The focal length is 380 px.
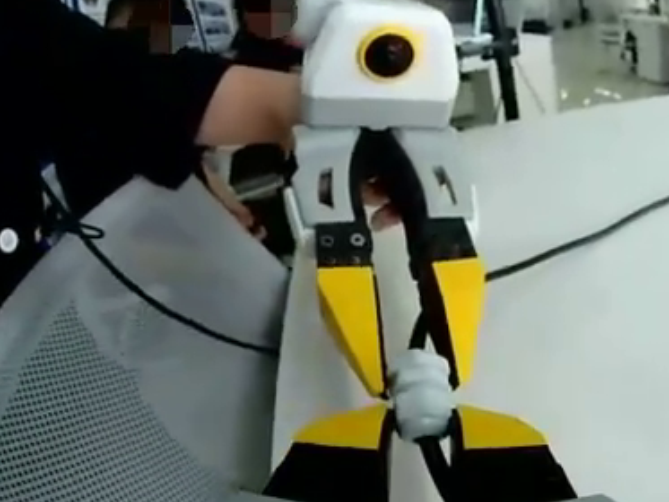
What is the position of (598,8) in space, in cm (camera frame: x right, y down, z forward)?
(307.2, -297.4, 307.1)

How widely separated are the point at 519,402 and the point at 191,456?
0.653 ft

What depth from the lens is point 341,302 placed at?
136mm

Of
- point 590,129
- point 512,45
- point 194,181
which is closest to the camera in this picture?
point 194,181

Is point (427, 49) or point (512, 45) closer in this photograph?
point (427, 49)

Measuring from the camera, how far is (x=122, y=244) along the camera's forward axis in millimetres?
248

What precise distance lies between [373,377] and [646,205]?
33.7cm

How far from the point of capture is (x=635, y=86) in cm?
235.4

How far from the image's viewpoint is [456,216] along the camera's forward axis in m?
0.159

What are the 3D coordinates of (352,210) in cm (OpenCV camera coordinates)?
(0.8, -1.7, 16.1)

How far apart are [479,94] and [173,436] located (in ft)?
6.675

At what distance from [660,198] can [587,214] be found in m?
0.093

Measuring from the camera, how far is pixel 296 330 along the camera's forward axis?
0.308 metres

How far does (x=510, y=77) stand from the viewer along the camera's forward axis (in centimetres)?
66.3

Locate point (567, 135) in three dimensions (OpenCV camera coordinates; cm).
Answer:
(33.1, -16.6, 45.3)

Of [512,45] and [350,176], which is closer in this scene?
[350,176]

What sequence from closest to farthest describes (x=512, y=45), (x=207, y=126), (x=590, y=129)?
(x=207, y=126)
(x=590, y=129)
(x=512, y=45)

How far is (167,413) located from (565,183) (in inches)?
16.73

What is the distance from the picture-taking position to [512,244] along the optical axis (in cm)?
30.6

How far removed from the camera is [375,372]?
125 millimetres

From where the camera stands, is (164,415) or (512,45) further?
(512,45)

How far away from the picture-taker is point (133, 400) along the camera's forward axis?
192 millimetres

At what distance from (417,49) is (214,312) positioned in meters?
0.234
